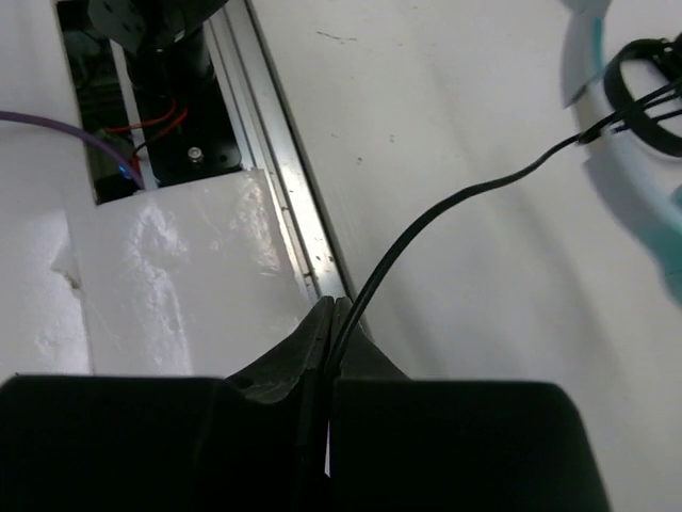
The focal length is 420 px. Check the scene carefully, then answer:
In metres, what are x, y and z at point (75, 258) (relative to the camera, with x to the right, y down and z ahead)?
(-0.199, 0.004, 0.300)

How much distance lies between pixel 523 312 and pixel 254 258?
232 mm

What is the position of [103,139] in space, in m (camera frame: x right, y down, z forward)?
(-0.198, -0.091, 0.333)

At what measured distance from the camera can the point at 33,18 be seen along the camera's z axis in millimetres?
354

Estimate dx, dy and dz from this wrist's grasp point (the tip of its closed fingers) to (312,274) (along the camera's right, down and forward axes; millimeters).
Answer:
(-25, -1, 194)

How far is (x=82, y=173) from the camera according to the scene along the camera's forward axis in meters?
0.321

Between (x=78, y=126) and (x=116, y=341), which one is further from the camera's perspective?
(x=78, y=126)

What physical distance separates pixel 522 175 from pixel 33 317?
0.422 metres

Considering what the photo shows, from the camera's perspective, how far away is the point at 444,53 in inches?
17.25

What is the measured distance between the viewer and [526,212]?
39.4 cm

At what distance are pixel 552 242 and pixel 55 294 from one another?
1.344 feet

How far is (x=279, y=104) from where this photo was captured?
38.9cm

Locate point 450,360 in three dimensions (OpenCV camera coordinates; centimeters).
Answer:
(8.0, 8.5, 33.4)

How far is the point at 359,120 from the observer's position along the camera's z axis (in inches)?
15.37

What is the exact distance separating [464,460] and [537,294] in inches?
14.72

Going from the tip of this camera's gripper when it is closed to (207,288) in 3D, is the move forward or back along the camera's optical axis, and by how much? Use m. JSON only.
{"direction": "forward", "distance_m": 0.159}

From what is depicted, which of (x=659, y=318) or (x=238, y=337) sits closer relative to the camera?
(x=238, y=337)

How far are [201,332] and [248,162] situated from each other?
5.68 inches

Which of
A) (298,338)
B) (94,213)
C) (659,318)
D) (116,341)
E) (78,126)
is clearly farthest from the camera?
(659,318)

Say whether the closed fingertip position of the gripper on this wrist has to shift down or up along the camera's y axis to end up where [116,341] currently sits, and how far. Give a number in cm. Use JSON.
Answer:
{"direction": "down", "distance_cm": 4.2}

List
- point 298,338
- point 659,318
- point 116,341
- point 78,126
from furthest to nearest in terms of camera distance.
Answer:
point 659,318 → point 78,126 → point 116,341 → point 298,338

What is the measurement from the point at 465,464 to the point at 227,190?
329 millimetres

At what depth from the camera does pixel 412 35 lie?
0.437 metres

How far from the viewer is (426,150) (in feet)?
1.292

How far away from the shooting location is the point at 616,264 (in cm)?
39.6

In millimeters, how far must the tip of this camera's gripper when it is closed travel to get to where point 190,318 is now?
188

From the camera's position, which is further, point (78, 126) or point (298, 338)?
point (78, 126)
